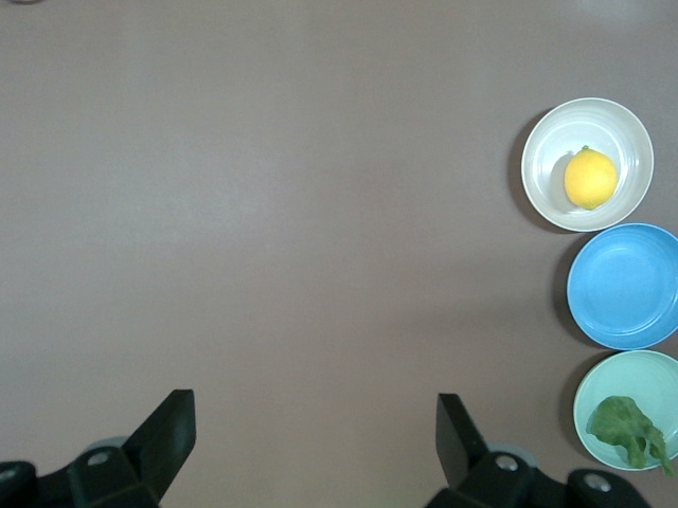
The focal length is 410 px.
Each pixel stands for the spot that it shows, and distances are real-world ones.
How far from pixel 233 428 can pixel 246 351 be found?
0.131 metres

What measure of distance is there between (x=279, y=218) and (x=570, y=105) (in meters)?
0.469

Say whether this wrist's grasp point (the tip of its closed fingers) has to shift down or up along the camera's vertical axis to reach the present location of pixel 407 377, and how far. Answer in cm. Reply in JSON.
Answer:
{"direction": "down", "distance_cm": 13.0}

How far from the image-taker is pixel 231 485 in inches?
26.79

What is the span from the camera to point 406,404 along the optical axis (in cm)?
66.8

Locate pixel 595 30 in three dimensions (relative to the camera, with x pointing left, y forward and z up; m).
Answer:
(-0.382, 0.613, 0.345)

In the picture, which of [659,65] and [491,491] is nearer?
[491,491]

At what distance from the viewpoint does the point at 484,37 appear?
24.22 inches

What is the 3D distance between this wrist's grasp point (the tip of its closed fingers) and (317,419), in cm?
54.5

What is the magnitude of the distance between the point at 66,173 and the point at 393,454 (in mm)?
690

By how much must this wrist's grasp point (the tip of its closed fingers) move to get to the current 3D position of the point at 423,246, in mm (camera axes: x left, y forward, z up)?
(-137, 480, 82)

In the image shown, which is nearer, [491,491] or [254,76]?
[491,491]

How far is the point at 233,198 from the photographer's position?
63.7 cm

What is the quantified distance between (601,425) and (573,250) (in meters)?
0.290

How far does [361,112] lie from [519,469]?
1.941ft

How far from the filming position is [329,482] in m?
0.680

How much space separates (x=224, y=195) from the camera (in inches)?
25.08

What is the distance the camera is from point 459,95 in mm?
623

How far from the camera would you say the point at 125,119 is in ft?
2.054

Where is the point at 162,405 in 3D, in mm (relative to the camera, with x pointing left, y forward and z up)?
(59, 134, -49)

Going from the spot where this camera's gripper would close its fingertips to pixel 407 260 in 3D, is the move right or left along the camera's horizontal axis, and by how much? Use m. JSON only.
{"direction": "right", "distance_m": 0.112}

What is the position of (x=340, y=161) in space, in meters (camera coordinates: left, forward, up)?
(0.003, 0.632, 0.150)

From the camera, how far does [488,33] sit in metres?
0.615

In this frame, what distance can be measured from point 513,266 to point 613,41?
0.369m

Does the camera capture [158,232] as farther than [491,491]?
Yes
